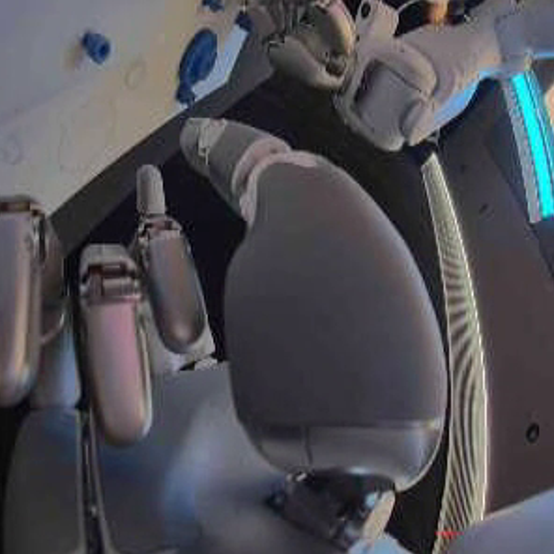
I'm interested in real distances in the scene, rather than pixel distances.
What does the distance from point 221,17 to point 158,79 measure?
0.354 feet

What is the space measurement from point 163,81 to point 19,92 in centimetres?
17.0

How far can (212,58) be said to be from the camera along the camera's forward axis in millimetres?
238

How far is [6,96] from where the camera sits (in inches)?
2.33

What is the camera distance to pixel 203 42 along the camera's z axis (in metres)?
0.209

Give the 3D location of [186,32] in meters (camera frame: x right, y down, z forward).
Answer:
(-0.080, -0.189, 0.186)

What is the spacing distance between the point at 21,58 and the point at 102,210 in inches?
8.95

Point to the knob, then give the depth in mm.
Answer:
(195, 60), 219 mm

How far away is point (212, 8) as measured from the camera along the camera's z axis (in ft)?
0.594

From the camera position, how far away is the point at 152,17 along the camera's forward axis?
129 mm

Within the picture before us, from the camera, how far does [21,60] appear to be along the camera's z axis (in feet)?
0.185

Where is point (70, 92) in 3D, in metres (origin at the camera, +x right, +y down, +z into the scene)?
(-0.130, -0.092, 0.106)

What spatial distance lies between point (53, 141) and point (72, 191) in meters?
0.067

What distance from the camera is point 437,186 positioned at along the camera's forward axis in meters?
2.347

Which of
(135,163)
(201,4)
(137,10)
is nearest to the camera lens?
(137,10)

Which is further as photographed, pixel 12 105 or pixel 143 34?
pixel 143 34

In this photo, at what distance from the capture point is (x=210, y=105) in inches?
15.78
